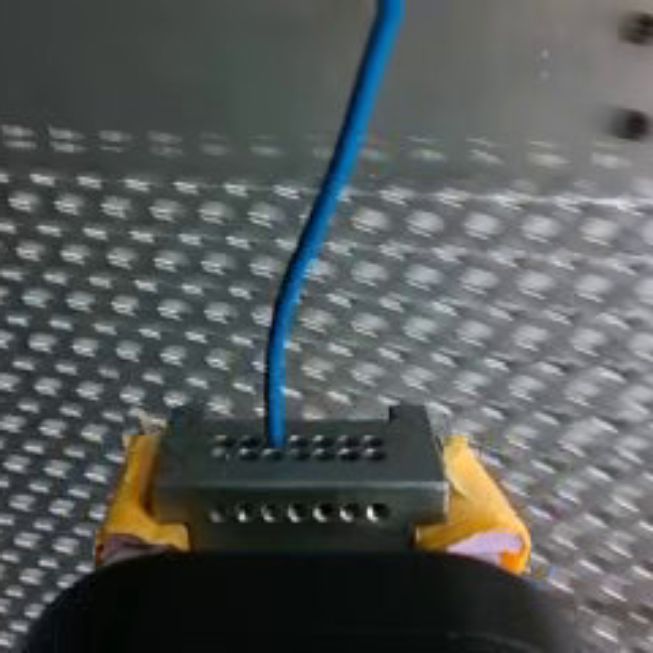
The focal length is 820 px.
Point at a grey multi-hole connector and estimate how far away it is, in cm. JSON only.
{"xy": [333, 493], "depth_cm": 11.2}
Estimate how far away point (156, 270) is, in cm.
33.0
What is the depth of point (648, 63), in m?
0.267
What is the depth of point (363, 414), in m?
0.330
